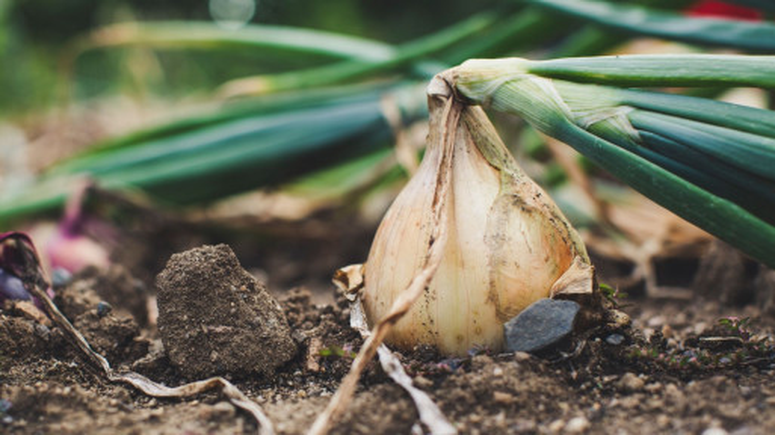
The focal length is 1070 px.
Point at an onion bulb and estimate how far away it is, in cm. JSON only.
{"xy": [476, 240], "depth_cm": 36.3}
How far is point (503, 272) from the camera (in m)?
0.359
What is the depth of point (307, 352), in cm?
38.3
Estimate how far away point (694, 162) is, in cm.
35.7
